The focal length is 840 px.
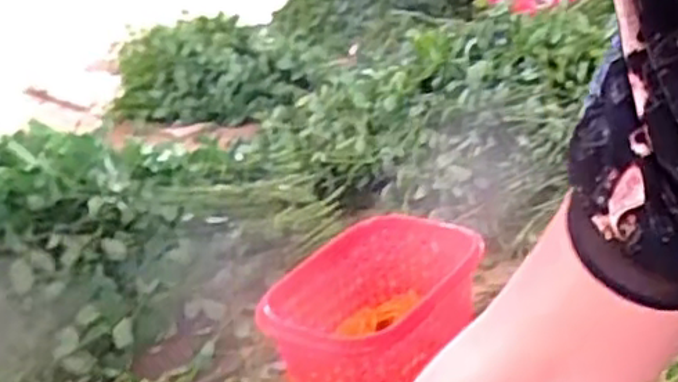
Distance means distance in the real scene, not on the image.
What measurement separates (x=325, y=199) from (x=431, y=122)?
9.04 inches

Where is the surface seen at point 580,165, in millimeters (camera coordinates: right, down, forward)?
(87, -9, 296)

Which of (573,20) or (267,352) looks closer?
(267,352)

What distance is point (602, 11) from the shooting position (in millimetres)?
1478

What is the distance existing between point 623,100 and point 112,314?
907 mm

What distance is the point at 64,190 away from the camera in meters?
1.125

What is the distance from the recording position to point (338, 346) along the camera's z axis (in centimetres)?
80.2

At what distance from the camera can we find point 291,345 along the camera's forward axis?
2.769 ft

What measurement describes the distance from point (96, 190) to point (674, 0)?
39.16 inches

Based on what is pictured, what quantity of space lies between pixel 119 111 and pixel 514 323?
1.733 m

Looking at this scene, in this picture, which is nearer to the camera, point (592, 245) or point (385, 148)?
point (592, 245)

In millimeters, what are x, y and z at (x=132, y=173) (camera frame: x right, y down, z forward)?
(-277, -22, 1192)

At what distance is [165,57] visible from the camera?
191.2cm

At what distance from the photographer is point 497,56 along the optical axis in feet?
4.612

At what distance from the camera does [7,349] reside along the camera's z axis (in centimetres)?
102.7

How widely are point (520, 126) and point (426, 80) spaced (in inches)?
9.42

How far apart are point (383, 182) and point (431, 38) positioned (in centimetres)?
36.8

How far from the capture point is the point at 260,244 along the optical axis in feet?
3.894

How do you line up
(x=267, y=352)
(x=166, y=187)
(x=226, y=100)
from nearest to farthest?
(x=267, y=352), (x=166, y=187), (x=226, y=100)

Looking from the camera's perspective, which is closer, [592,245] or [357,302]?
[592,245]

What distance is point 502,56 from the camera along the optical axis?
140.1 cm

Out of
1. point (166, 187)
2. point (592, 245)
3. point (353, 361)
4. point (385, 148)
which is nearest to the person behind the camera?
point (592, 245)

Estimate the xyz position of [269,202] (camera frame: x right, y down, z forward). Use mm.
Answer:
(-98, 18, 1241)
